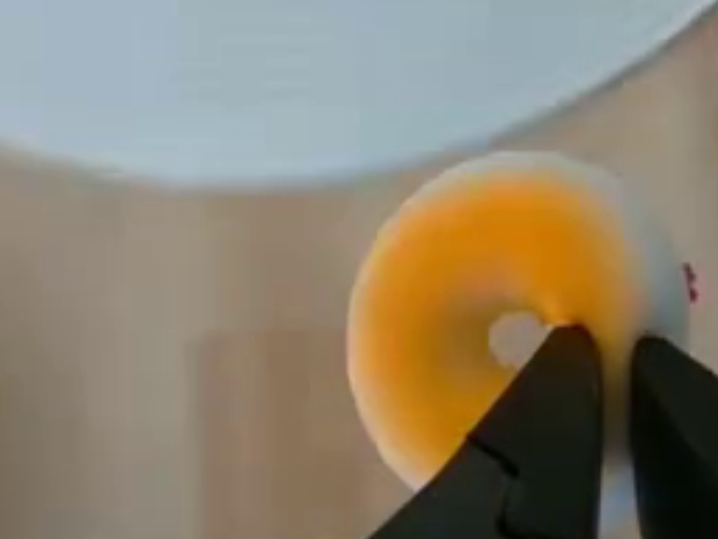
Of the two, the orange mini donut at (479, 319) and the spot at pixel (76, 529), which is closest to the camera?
Should be the orange mini donut at (479, 319).
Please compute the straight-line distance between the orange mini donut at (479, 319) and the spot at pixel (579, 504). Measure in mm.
Just about 54 mm.
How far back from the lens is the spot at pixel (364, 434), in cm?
22.4 cm, roughly.
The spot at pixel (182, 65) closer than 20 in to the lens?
yes
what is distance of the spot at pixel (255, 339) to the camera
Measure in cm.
It's about 23.3 cm away.
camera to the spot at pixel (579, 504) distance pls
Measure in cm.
It's about 6.5 cm away.
